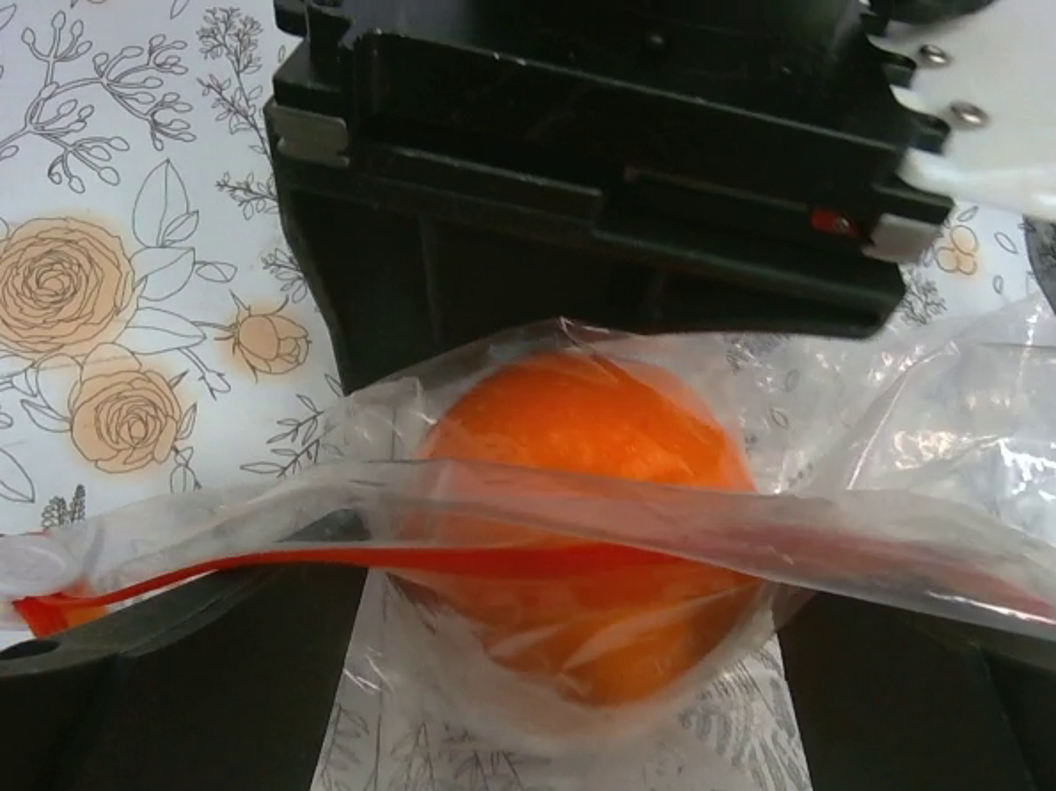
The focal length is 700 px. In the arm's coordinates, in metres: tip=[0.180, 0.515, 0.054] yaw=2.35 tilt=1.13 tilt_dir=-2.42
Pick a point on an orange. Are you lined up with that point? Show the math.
Orange: pixel (609, 639)
Spot straight below the gripper: (562, 522)
Gap right in the image ≈ 0.007 m
Gap up in the image ≈ -0.023 m
Image right, in the arm's axes = (cos(yaw), sin(yaw)) = (cos(2.35), sin(2.35)) = (-0.703, 0.711)
Image up, in the arm's axes = (-sin(yaw), cos(yaw)) = (-0.711, -0.703)
Move = gap right × image right + gap up × image up = 0.007 × (-0.703, 0.711) + (-0.023) × (-0.711, -0.703) = (0.011, 0.021) m
Goal = tip + move = (0.180, 0.515) + (0.011, 0.021) = (0.191, 0.536) m
Distance to move = √(0.011² + 0.021²) = 0.024 m
Lined up (within 0.02 m)? 0.024 ≥ 0.02, so no
